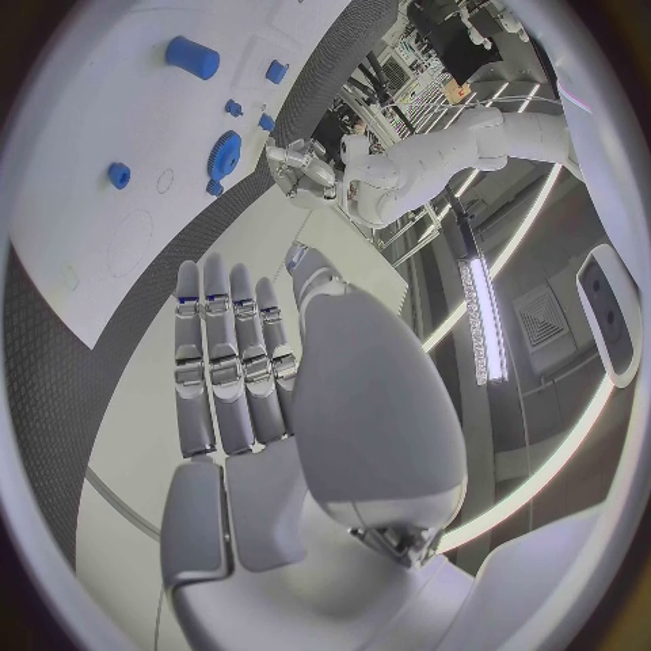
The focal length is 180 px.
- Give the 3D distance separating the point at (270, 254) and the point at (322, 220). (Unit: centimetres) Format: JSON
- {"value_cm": 41.2}
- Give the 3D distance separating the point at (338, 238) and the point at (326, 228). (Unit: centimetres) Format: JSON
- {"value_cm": 10.3}
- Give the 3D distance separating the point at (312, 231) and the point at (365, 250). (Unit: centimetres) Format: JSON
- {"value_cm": 39.0}
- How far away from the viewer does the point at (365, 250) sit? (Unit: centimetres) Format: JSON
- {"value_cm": 123.0}
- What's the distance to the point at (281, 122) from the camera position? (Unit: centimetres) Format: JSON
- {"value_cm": 29.2}
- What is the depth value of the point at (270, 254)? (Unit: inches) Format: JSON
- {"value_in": 48.2}
